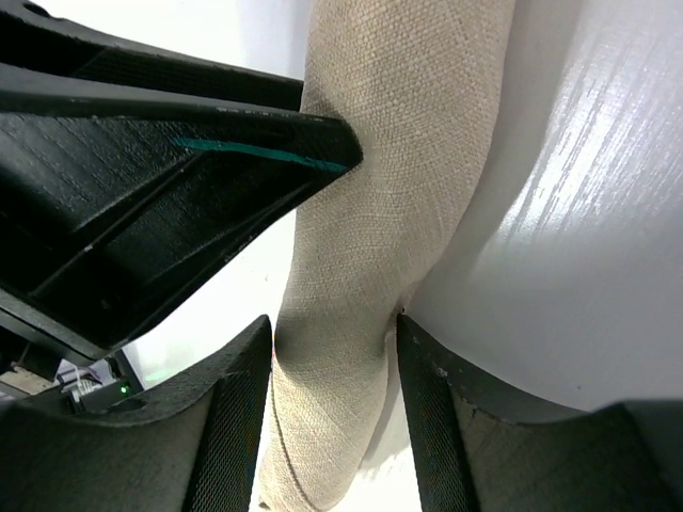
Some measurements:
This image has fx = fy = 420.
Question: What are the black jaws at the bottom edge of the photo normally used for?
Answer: They are normally used for gripping and holding objects.

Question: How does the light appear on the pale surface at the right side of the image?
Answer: As a bright, streaked reflection

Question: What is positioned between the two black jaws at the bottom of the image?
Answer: A beige woven fabric item

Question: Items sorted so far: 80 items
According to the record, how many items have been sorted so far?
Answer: 80 items

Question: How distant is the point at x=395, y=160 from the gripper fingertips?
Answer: 6.8cm

